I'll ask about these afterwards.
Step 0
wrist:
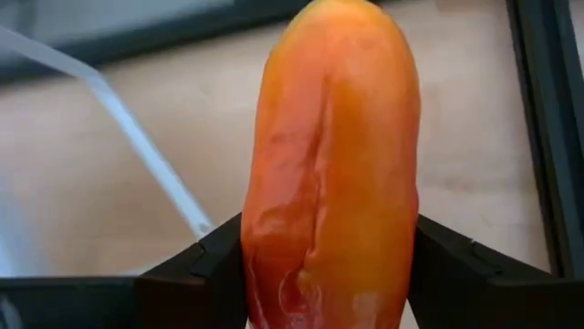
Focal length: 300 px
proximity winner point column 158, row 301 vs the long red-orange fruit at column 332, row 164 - Point column 158, row 301
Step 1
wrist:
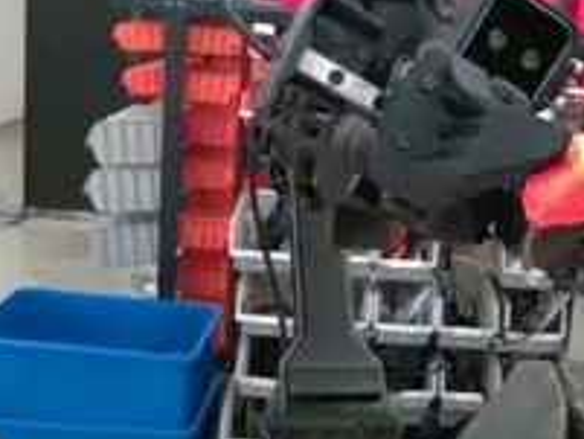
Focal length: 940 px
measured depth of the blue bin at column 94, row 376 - 88 inches
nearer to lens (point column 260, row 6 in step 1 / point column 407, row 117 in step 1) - Point column 407, row 117 in step 1
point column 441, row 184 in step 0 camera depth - 7 inches
